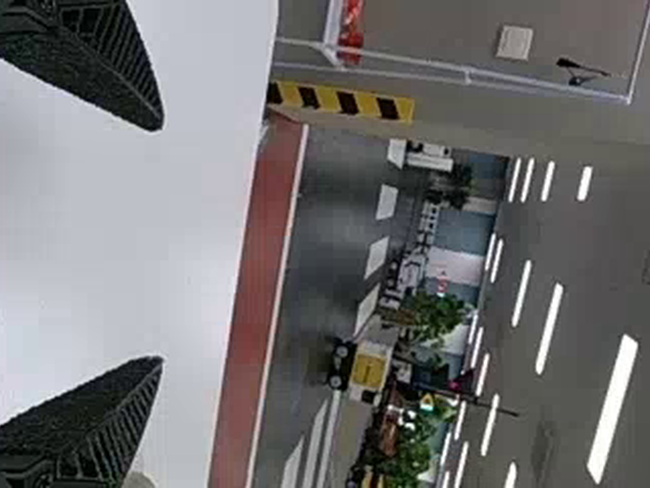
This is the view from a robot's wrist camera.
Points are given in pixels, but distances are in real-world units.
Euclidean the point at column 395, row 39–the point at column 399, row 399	1280.9 cm
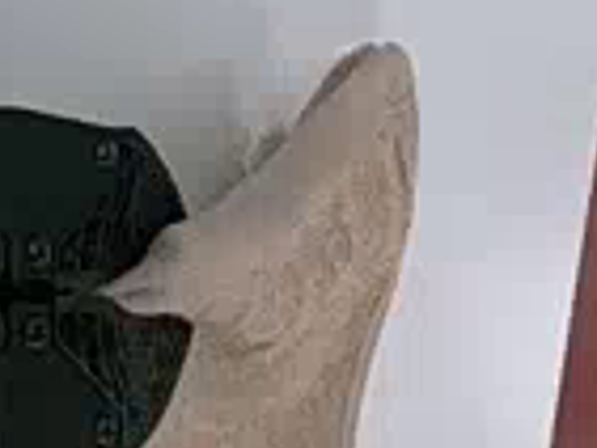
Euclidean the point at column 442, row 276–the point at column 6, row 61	20.6 cm
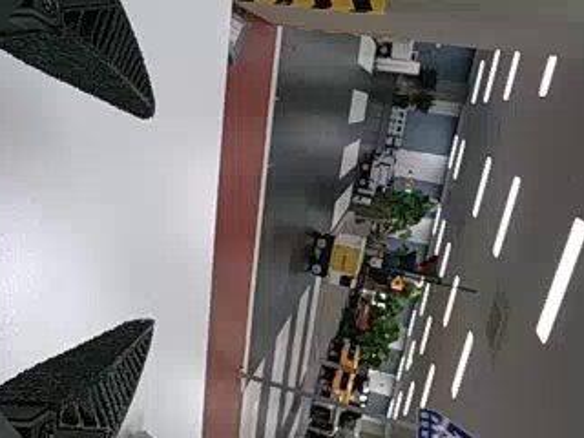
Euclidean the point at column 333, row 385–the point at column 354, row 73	616.5 cm
